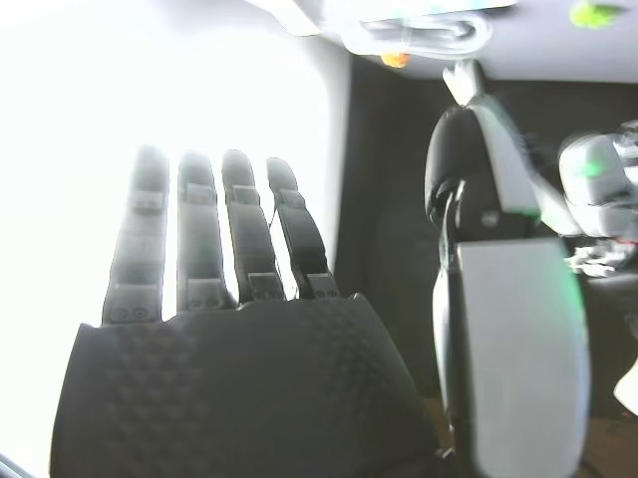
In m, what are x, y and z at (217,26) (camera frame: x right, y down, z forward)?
(-0.153, -0.343, 0.456)

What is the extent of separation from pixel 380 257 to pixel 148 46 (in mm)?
750

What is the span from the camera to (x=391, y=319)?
1.001m

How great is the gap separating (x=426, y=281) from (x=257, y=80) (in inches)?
27.60

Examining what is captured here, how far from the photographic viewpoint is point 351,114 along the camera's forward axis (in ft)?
2.376

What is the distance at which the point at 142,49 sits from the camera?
399 millimetres

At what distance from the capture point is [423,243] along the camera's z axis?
923 millimetres

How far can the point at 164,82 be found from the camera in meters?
0.429

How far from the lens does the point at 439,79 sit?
0.765m

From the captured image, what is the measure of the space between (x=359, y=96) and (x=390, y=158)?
0.693 ft

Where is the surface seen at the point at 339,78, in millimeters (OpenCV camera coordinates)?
(40, -377, 661)

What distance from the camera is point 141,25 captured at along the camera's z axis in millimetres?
392

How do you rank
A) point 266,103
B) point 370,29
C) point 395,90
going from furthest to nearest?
point 395,90, point 266,103, point 370,29

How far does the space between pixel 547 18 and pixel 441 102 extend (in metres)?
0.431

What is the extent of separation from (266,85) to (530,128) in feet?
2.038

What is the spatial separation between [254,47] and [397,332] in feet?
2.767

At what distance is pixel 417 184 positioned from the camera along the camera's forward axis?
2.900 ft

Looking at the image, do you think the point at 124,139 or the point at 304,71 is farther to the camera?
the point at 304,71

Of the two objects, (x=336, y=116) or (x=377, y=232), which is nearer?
(x=336, y=116)

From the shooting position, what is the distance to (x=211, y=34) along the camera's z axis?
0.454 meters

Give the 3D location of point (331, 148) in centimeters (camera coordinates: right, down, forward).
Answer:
(2.4, -23.8, 70.0)

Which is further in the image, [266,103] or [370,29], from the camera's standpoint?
[266,103]

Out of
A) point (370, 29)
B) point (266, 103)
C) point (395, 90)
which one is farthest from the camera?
point (395, 90)
